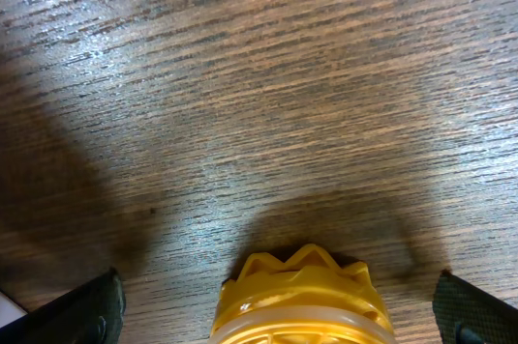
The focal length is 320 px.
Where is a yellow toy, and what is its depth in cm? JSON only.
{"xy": [300, 302], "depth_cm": 7.1}
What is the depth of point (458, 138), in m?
0.071
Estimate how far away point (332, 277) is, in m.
0.079
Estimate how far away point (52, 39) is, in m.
0.061
